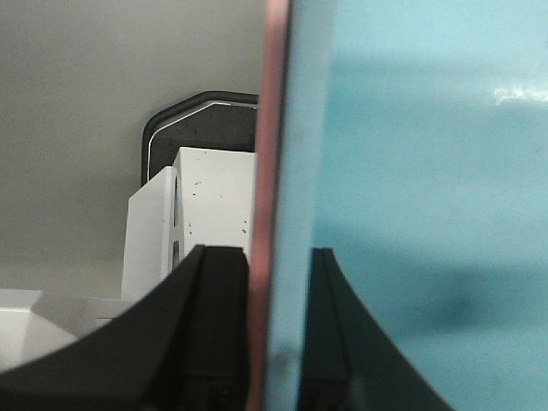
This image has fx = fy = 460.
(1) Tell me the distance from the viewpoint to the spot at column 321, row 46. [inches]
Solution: It's about 3.0 inches away.
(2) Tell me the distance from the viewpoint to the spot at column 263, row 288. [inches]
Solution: It's about 3.5 inches away.
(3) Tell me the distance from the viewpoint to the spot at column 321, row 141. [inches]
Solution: It's about 7.2 inches away.
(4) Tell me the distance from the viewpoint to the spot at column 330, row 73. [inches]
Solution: It's about 6.8 inches away.
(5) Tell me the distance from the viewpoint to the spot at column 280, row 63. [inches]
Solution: It's about 3.1 inches away.
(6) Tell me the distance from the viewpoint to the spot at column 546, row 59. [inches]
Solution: It's about 6.9 inches away.
